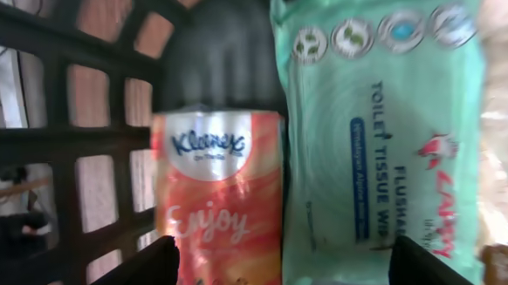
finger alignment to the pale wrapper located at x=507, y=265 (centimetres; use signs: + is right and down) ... +8.9, +1.2
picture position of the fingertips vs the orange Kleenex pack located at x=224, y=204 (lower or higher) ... lower
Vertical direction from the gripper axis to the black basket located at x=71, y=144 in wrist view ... up
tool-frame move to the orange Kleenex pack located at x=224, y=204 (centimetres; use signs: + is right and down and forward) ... -1.7, -0.6, +1.9
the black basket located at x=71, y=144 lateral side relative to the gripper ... left
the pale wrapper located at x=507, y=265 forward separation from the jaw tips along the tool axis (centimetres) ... 0.6
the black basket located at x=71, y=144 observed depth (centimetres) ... 8.9
